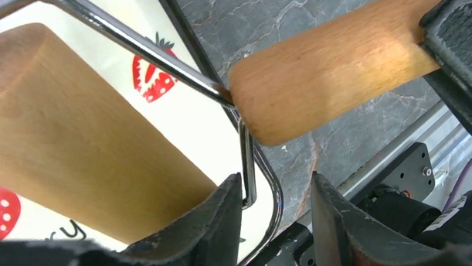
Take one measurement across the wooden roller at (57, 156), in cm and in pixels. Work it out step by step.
Real span ≈ 3.8 cm
Opposite edges: (22, 195), (117, 93)
Span in the image = √((117 - 22)² + (195 - 93)²) = 139 px
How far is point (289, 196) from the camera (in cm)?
29.9
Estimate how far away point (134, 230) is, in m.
0.115
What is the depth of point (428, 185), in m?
0.400
